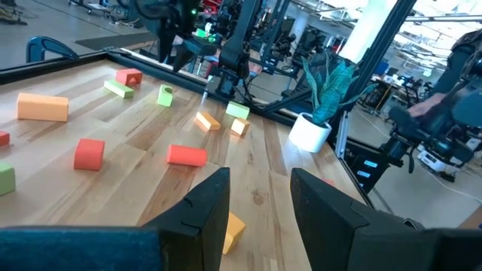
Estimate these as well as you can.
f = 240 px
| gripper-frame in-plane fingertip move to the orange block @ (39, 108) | 319 mm left; 27 mm down. |
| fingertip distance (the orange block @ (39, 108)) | 413 mm. |
